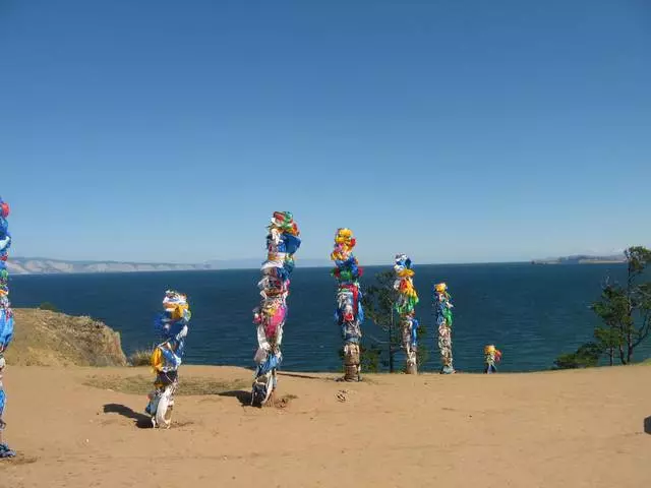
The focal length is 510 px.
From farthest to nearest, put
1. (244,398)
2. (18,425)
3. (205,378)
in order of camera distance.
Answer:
(205,378)
(244,398)
(18,425)

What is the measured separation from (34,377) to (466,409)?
1183 centimetres

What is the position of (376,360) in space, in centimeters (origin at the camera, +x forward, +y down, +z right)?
(2553, 579, 255)

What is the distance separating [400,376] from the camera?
1684 cm

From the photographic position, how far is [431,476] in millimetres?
7945

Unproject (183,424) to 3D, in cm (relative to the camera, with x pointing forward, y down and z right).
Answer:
(1077, 379, -298)

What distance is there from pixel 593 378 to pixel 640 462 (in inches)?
304

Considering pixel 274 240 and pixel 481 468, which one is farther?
pixel 274 240

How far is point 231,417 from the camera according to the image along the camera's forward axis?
11.4m

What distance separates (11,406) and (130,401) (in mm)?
2569

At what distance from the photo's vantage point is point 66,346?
23.1m

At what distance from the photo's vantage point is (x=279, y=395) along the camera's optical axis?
43.5 ft

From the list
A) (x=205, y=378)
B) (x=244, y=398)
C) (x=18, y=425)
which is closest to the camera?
(x=18, y=425)

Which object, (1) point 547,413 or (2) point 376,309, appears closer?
(1) point 547,413

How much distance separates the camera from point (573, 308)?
77.6 meters

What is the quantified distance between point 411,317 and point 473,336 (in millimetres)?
38929

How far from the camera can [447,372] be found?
20750mm

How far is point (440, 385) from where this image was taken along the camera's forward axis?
48.9ft

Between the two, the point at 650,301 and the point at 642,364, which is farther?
the point at 650,301

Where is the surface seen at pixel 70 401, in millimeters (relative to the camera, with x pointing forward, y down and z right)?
(12391, 3792, -6149)

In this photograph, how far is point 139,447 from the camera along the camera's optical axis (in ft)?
30.2

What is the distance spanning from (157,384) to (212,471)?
3207mm

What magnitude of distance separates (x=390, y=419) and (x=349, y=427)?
1.09 m
